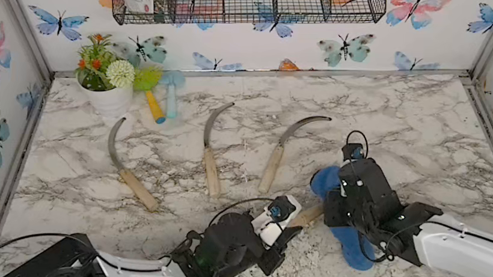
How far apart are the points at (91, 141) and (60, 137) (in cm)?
7.7
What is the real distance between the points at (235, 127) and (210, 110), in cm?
8.4
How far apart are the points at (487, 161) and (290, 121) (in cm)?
46.8
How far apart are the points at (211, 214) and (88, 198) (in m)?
0.274
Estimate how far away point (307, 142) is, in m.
1.090
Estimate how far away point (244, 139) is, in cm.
109.6
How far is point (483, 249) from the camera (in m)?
0.536
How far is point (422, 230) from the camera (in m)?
0.607
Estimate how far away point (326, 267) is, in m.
0.896
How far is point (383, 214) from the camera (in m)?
0.679
